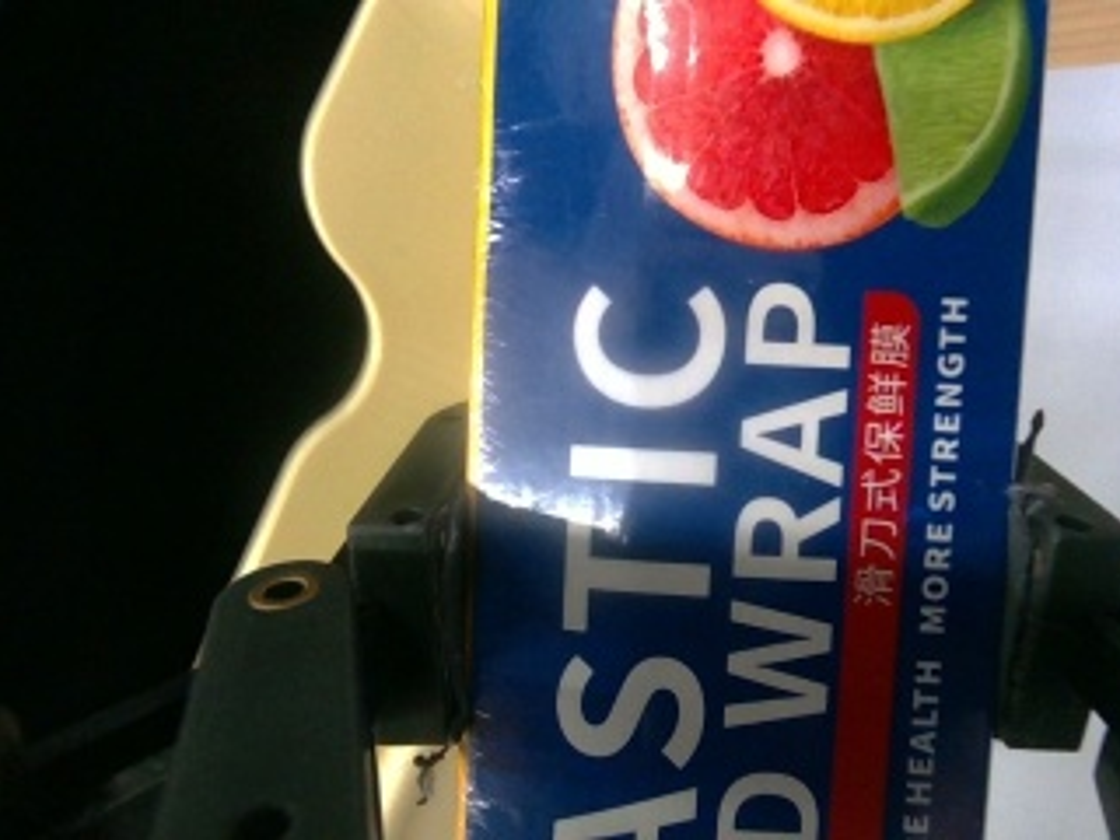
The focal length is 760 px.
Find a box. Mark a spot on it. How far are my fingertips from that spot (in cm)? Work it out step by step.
Where the fingertips would meet: pixel (685, 463), depth ≈ 11.2 cm
Box: pixel (743, 467), depth ≈ 7.6 cm
Ahead = object depth − fingertip depth = 7.6 − 11.2 = -3.6 cm
Right of the fingertips ≈ 0.3 cm
Down from the fingertips ≈ -0.2 cm
Straight-line distance = √(ahead² + right² + down²) = √((-3.6)² + 0.3² + (-0.2)²) = 3.6 cm
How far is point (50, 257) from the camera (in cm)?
74.3
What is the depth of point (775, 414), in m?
0.075
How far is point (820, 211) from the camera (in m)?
0.072
